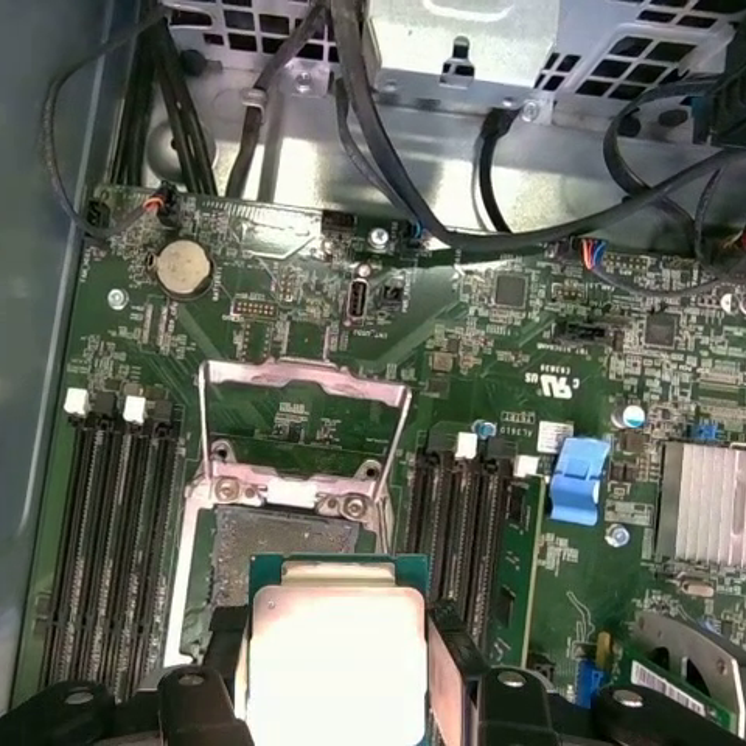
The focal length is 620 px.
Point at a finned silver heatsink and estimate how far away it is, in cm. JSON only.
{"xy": [731, 501], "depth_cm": 21.5}
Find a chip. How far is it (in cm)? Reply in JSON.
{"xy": [510, 286], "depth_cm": 23.2}
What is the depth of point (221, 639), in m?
0.13
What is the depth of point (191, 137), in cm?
24.7
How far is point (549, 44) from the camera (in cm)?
15.4
